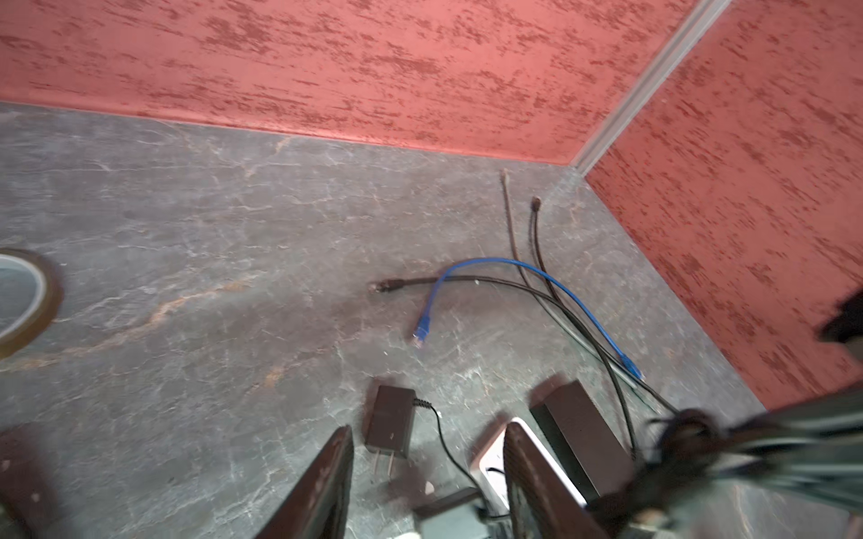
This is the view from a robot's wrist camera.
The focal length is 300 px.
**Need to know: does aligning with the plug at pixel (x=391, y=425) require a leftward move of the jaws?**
Yes.

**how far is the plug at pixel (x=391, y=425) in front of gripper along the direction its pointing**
0.121 metres.

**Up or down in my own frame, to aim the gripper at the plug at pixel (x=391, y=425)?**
Down.

